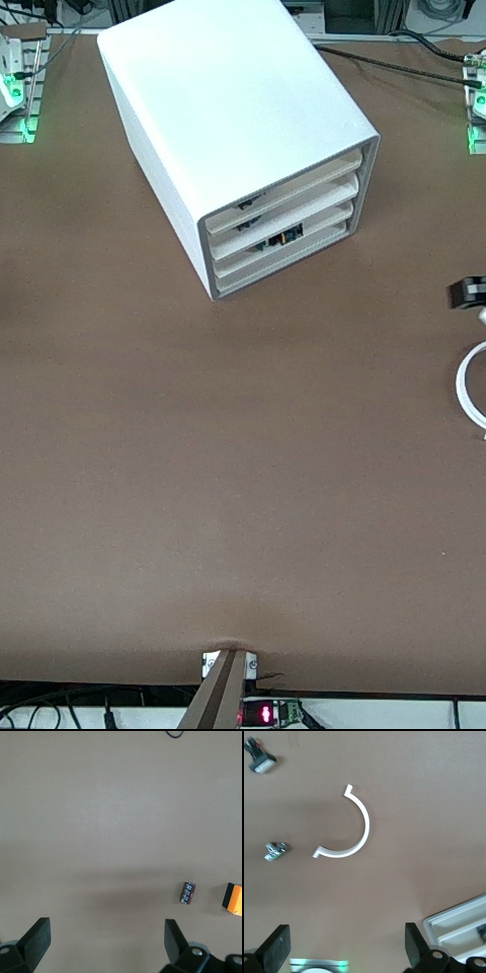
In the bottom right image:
What's the remaining forward stroke to the drawer fronts at <480, 922>, in cm? Roughly is fine.
approximately 28 cm
How much do the fingers need to go left or right to get in line with the drawer fronts at <480, 922>, in cm? Roughly is fine.
29 cm to the right
